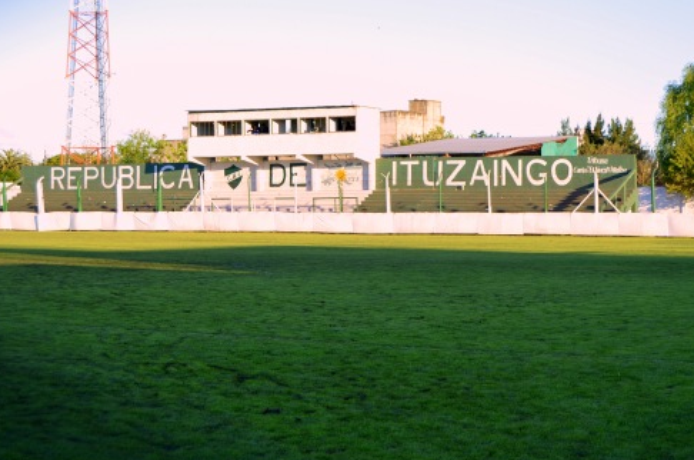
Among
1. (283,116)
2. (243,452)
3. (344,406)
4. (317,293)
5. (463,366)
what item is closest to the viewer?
(243,452)

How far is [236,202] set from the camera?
52.4 meters

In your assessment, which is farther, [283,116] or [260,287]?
[283,116]

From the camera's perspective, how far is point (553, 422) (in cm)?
584

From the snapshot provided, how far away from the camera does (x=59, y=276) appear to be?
52.6ft

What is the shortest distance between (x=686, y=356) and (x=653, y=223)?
83.0 ft

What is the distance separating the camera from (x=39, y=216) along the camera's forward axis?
4079 cm

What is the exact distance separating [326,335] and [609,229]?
2544 centimetres

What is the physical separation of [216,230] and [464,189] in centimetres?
1211

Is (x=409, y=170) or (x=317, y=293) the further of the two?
(x=409, y=170)

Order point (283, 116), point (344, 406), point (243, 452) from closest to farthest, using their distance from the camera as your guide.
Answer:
point (243, 452), point (344, 406), point (283, 116)

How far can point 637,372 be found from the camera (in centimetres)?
739

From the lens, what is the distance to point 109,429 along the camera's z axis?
18.5ft

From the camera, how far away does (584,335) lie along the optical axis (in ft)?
30.6

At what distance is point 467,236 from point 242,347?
26236mm

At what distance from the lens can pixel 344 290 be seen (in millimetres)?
13732

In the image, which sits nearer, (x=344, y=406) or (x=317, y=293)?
(x=344, y=406)

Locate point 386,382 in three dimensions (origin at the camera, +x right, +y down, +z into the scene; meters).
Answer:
(0.29, 1.12, 7.06)

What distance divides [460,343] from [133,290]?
6.37 m

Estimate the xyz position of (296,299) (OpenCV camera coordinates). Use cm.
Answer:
(-66, 90, 1252)

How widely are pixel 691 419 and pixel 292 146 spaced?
5719 cm

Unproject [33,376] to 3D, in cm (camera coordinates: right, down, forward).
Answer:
(-230, 107, 707)

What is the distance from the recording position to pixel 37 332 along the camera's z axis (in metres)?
9.42
